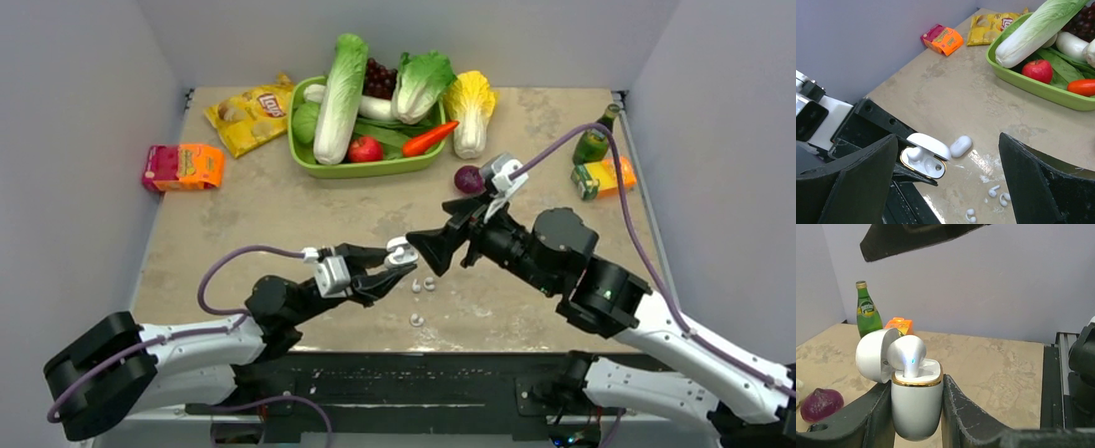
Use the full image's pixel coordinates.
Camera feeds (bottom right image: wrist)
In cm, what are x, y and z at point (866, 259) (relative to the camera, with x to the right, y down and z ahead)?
(-5.6, -5.4, 17.5)

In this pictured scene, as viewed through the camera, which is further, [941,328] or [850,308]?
[850,308]

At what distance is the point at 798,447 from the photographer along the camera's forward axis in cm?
3.8

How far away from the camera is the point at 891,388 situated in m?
0.113

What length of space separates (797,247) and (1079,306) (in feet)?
2.647

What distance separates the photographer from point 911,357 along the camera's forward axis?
0.106 meters

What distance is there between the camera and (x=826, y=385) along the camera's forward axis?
0.563 m

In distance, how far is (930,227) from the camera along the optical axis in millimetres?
102

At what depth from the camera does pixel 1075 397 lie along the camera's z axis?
0.459 m

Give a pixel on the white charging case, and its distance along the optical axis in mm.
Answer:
(914, 411), 101 mm

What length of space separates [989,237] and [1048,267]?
0.545ft

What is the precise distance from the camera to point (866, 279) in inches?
33.03

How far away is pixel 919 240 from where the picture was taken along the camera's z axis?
0.617 ft

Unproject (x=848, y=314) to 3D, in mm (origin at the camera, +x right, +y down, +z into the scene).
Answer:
(-373, -84, 943)

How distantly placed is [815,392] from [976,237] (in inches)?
20.70

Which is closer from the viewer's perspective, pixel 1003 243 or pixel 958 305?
pixel 1003 243

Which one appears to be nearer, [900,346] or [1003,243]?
[900,346]

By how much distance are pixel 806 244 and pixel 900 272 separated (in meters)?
0.303
